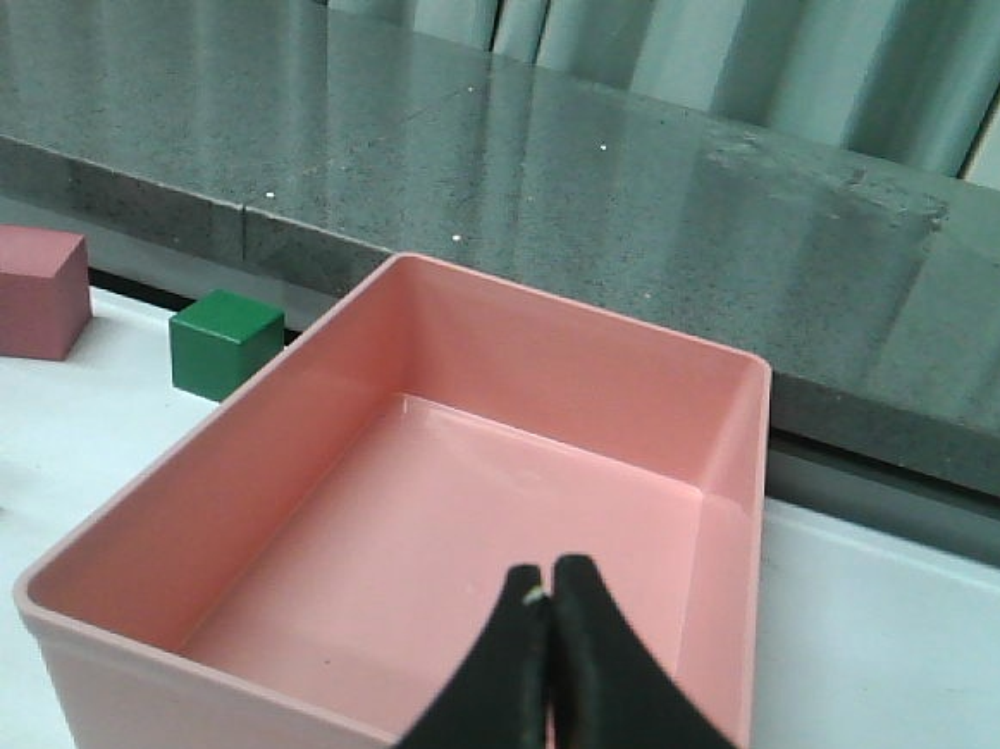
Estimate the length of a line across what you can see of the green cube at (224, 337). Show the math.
Actual span ≈ 6.6 cm
Opposite edges: (205, 397), (238, 296)
Apparent span = sqrt((238 - 205)^2 + (397 - 296)^2) = 106 px
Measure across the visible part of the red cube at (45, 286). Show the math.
Actual span ≈ 8.1 cm
Opposite edges: (45, 229), (45, 359)
Apparent span = 359 - 229 = 130 px
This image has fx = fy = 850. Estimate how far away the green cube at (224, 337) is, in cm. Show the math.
Depth = focal length * actual span / apparent span = 850 * 6.6 / 106 = 52.9 cm
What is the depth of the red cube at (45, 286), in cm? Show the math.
Depth = focal length * actual span / apparent span = 850 * 8.1 / 130 = 53.0 cm
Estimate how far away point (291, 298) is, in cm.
57.1
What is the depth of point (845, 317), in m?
0.606
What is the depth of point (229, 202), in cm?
54.3
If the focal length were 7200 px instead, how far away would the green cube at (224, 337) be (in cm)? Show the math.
Depth = focal length * actual span / apparent span = 7200 * 6.6 / 106 = 448.3 cm
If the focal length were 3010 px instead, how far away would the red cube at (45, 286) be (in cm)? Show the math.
Depth = focal length * actual span / apparent span = 3010 * 8.1 / 130 = 187.5 cm
